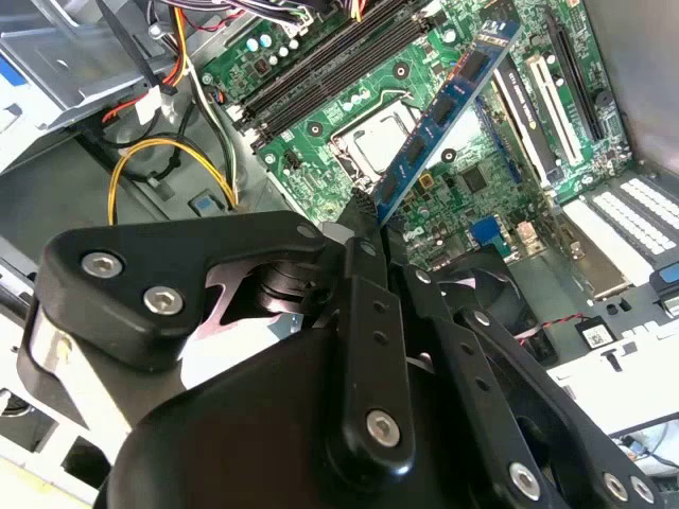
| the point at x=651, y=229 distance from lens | 28 centimetres |
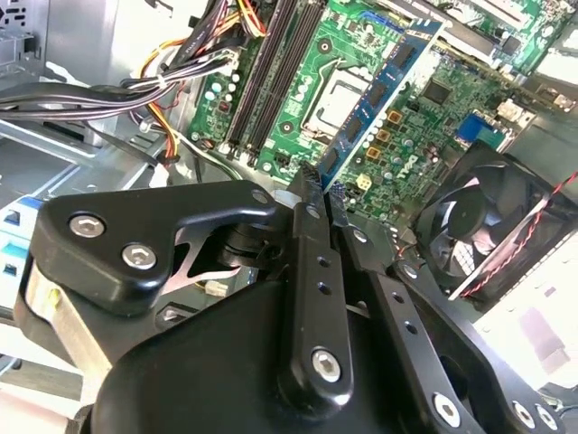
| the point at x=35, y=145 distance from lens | 23 centimetres |
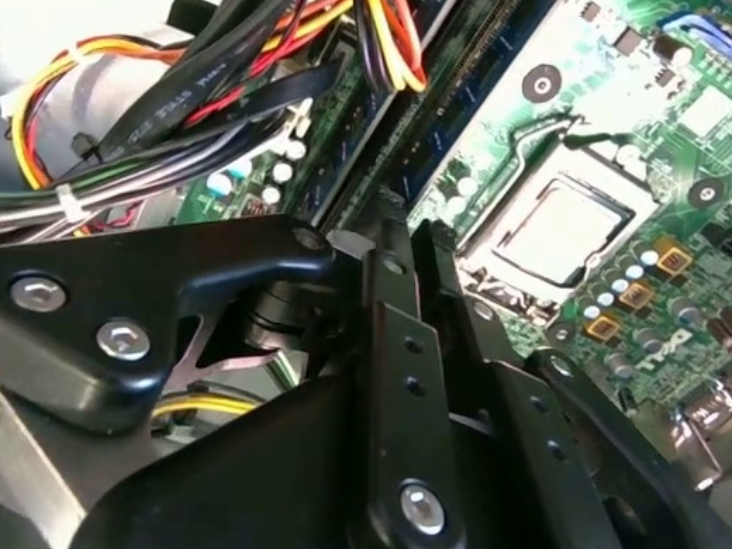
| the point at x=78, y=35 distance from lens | 17 centimetres |
